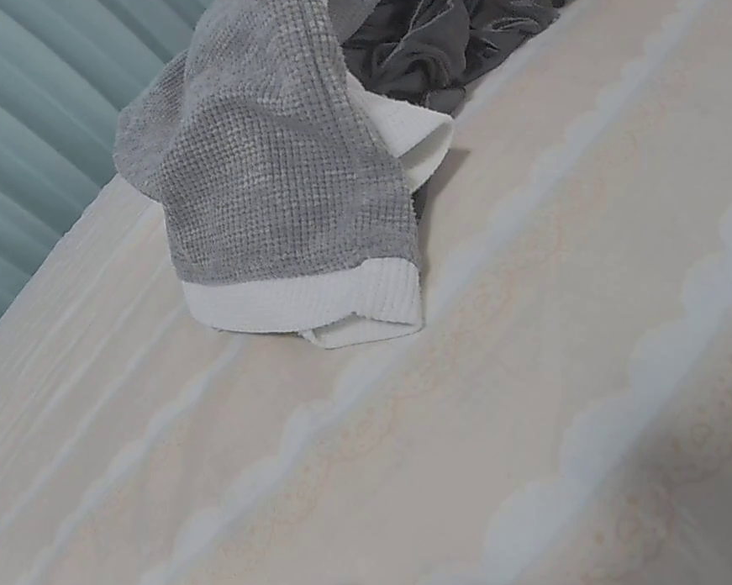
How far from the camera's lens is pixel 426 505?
0.366ft

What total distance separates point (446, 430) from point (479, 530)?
0.103 feet

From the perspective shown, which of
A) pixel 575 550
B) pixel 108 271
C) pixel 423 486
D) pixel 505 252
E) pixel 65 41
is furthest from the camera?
pixel 65 41

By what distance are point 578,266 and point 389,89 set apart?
0.129 metres

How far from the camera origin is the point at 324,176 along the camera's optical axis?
0.177m

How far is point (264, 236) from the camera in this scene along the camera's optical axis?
180 millimetres

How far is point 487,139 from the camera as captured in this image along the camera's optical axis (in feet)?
0.719

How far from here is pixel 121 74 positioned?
1106 millimetres

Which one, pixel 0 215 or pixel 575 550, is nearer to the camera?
pixel 575 550

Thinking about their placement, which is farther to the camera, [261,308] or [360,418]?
[261,308]

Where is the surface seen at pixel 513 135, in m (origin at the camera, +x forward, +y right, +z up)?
(0.212, 0.070, 0.074)

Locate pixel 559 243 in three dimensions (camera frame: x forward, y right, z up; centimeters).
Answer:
(15.5, 6.6, 1.9)

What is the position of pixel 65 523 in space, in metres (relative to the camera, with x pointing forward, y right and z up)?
(0.175, -0.161, -0.121)

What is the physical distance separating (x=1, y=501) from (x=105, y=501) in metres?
0.176

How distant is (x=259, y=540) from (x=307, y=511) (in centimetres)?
2.0

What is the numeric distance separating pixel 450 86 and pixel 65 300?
48.6 cm

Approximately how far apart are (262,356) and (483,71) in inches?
8.48

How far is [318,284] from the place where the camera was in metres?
0.173

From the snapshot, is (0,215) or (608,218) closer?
(608,218)

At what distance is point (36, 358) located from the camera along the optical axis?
1.287 ft

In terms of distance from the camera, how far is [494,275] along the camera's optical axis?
0.159 m

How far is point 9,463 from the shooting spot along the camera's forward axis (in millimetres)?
265

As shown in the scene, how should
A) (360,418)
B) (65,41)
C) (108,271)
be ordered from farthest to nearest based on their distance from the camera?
(65,41) → (108,271) → (360,418)
